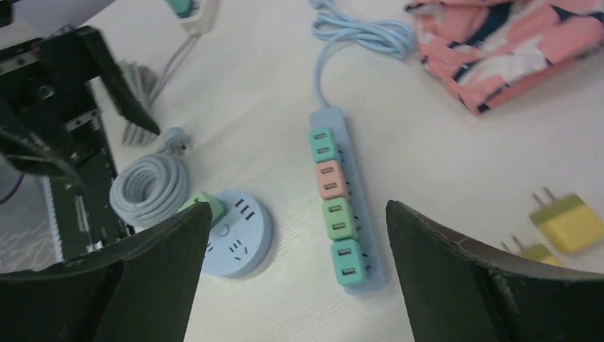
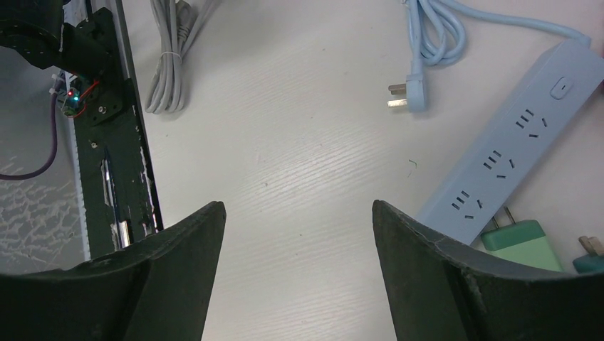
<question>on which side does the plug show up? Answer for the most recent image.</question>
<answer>right</answer>
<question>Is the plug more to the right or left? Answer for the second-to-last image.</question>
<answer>right</answer>
